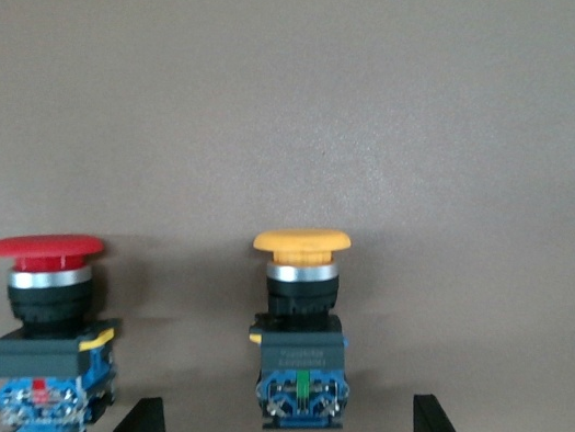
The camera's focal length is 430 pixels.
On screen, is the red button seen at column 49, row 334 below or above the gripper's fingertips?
Above
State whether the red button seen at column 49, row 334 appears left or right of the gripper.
left
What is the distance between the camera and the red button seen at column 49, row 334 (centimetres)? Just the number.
16.9
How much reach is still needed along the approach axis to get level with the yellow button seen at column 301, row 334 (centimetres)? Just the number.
0.9
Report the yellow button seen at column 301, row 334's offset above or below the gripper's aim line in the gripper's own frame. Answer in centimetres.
2.5 up
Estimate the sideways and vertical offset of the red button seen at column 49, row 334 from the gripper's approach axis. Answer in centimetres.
9.6 left, 2.5 up
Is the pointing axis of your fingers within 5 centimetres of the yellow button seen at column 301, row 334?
Yes
